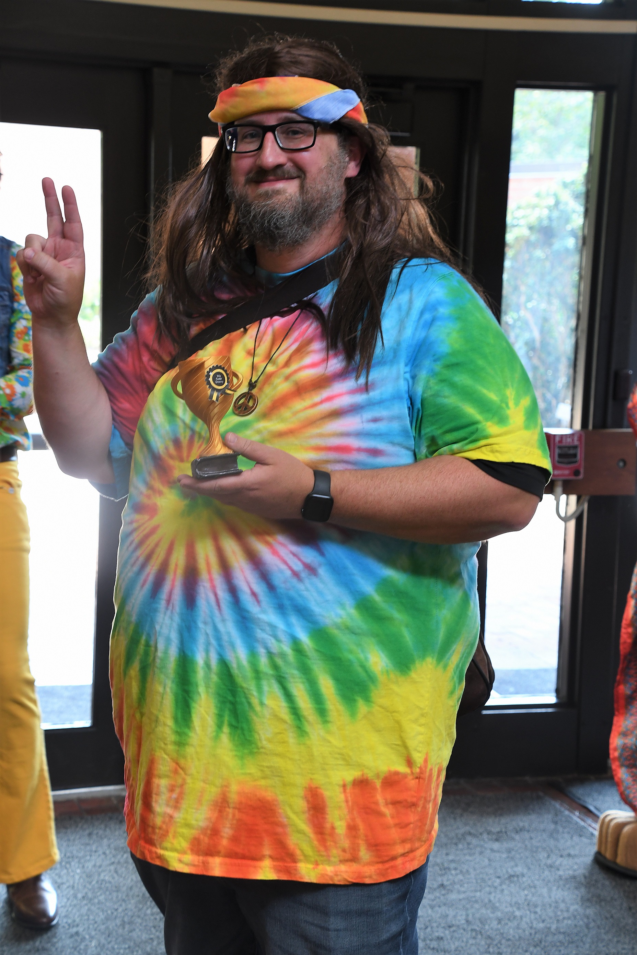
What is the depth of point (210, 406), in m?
2.70
